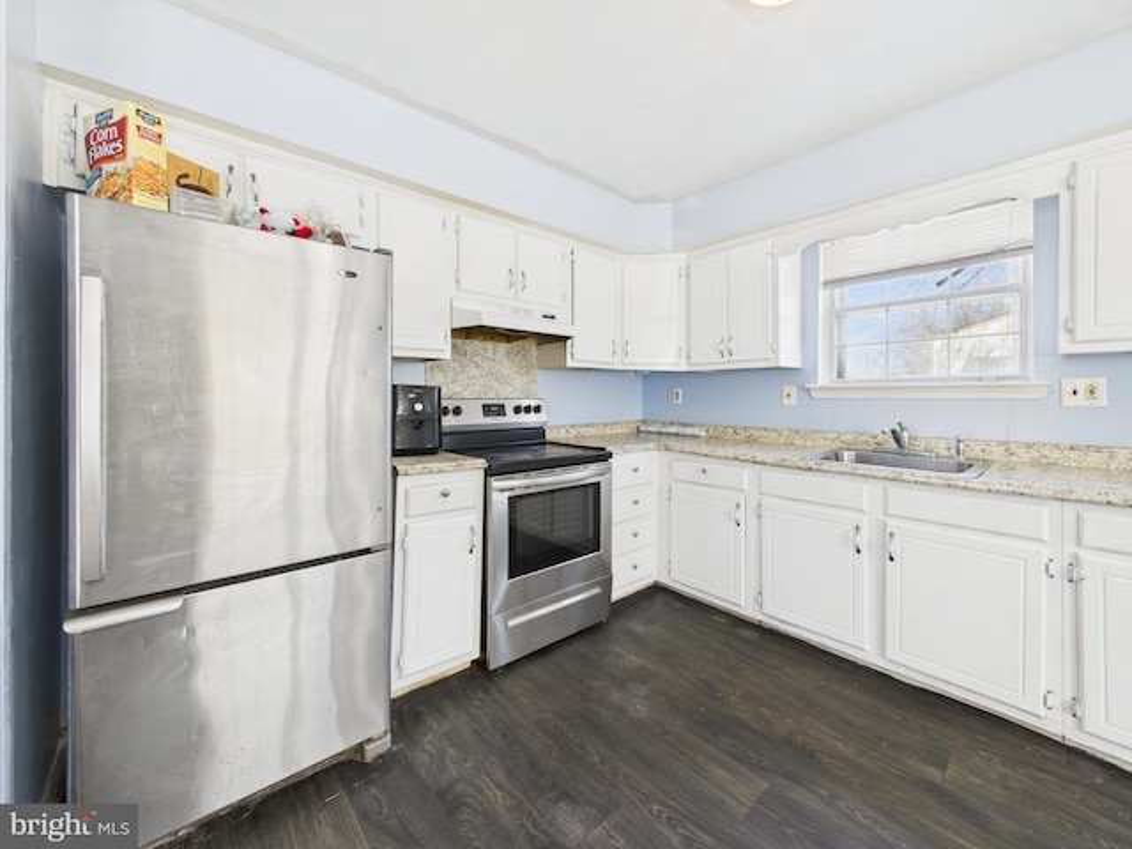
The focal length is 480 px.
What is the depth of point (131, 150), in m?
1.37
